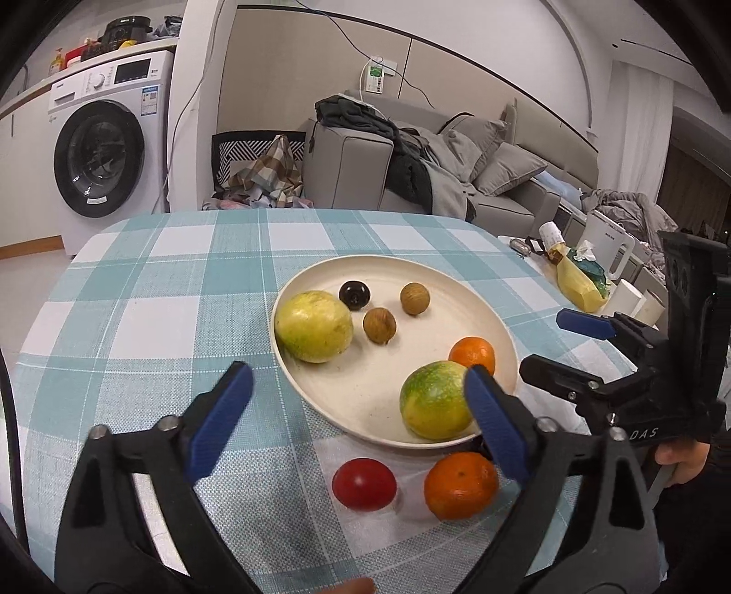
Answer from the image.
(1) Less than 300 mm from the camera: is that where the surface at (158,145) is?
Solution: nope
(2) What depth would a depth sensor at the camera report for the surface at (443,285) in mm? A rough figure will do.
Solution: 278
(3) Camera-to-surface at (382,53) range in mm? A rough figure will do.
Solution: 1194
(4) What's the as-the-crow-flies distance from the surface at (347,403) to the surface at (585,247) in mm? A rough figure will do.
Solution: 784
